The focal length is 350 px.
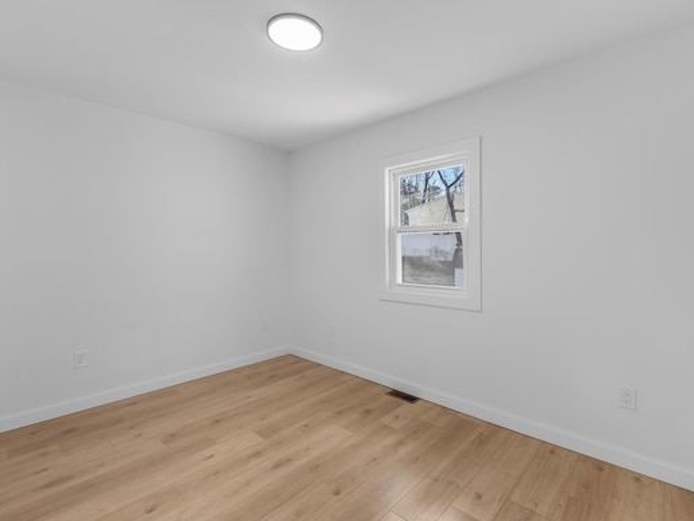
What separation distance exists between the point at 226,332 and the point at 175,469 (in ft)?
5.70

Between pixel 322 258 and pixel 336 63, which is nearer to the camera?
pixel 336 63

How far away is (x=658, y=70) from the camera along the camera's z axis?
1.86 meters

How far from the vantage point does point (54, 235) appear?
107 inches

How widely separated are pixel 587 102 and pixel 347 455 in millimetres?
2637

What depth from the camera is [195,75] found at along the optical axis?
7.90 ft

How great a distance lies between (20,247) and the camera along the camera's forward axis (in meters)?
2.58

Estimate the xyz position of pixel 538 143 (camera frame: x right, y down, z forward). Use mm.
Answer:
(1295, -791, 2301)

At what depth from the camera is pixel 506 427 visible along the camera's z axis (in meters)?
2.47

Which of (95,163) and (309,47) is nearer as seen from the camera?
(309,47)

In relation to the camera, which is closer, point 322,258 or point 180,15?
point 180,15

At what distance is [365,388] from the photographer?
3212mm

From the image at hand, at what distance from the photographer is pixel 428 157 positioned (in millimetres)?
2902

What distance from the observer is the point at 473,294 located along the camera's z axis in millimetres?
2651

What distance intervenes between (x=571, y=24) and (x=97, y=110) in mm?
3397

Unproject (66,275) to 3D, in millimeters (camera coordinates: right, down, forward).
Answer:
(-2174, 117, 2780)

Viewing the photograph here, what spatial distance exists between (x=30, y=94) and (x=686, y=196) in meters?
4.27

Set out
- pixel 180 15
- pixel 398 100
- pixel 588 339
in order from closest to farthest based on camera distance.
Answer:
pixel 180 15 → pixel 588 339 → pixel 398 100

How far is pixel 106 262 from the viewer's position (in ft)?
9.76

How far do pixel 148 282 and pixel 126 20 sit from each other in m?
2.11

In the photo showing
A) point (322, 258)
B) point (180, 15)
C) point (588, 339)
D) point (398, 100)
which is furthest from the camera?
point (322, 258)

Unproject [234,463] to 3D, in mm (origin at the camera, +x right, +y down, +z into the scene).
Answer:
(-668, 1212, 2132)

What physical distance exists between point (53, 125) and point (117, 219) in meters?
0.80
